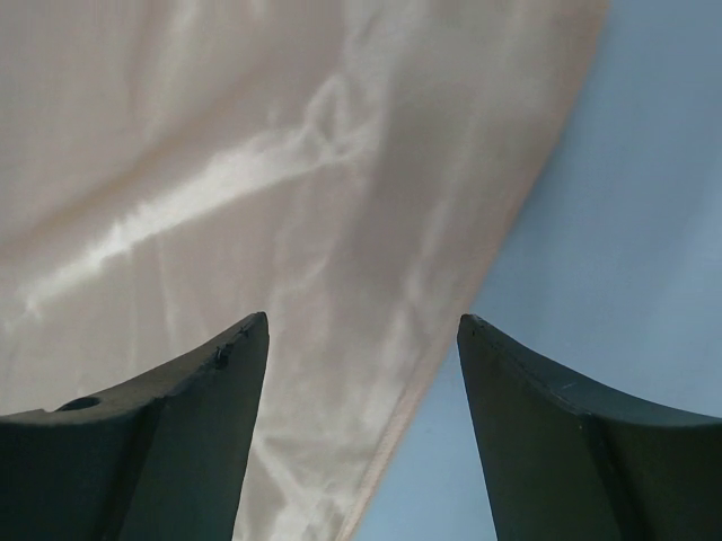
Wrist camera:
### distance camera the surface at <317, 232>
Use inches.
7.9

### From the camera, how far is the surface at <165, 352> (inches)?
9.5

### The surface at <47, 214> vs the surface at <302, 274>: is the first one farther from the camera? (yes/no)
yes

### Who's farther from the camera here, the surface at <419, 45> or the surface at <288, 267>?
surface at <288, 267>

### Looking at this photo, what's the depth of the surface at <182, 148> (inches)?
8.7

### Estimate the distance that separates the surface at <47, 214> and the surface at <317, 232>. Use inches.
6.9

